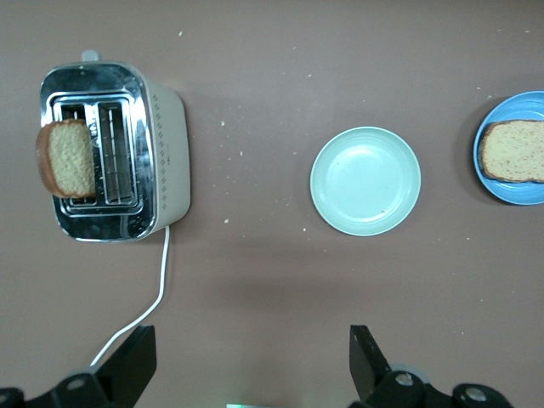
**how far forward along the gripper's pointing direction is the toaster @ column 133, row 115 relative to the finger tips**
29.6 cm.

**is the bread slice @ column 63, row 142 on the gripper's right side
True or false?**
False.

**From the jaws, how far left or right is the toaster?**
Left: 18.3 cm.

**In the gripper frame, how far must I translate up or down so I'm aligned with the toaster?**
Up: 16.2 cm.

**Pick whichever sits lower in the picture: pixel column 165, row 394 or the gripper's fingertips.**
Pixel column 165, row 394.

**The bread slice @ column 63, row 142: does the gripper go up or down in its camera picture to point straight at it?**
Up.

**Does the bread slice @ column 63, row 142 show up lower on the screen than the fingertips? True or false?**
False.

